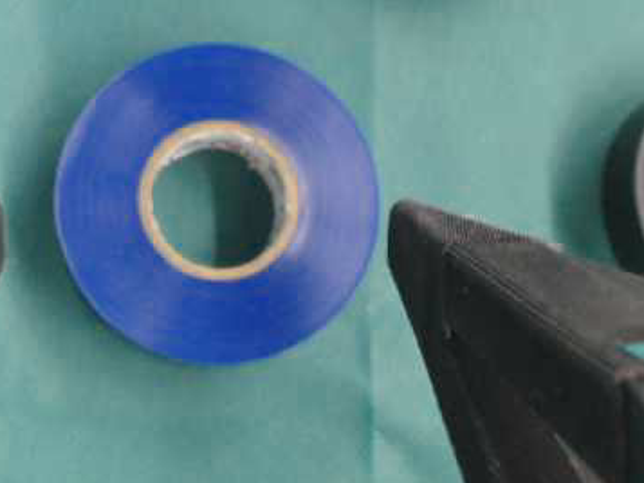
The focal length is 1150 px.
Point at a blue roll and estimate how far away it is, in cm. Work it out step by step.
Position in the image: (208, 96)
Edge pixels: (56, 204), (377, 204)
Size in the image = 377 - 56 = 321 px
Real size ≈ 7.3 cm
Depth = focal length * real size / size in the image = 1150 * 7.3 / 321 = 26.2 cm
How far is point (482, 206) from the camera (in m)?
0.283
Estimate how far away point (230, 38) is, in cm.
28.5
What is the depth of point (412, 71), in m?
0.288
